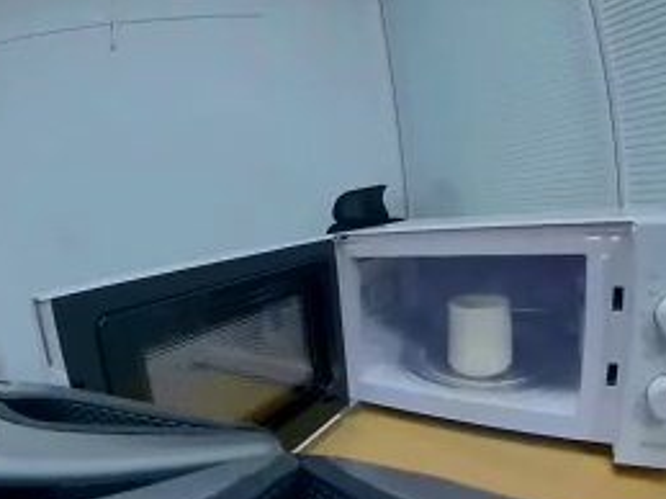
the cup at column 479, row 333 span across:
0.09 metres
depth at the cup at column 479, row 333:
0.48 metres
